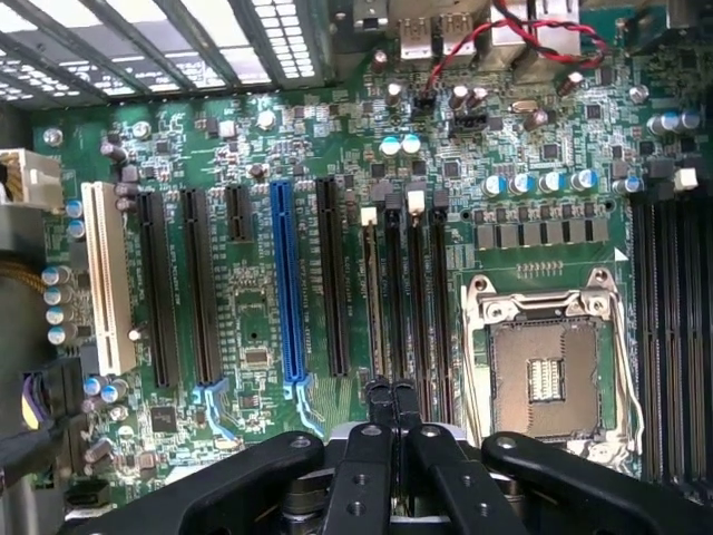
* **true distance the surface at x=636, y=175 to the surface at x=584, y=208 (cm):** 3
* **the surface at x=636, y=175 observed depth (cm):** 20
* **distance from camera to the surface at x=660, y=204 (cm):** 19
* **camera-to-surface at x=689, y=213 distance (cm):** 19
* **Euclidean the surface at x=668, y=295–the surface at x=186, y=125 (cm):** 23
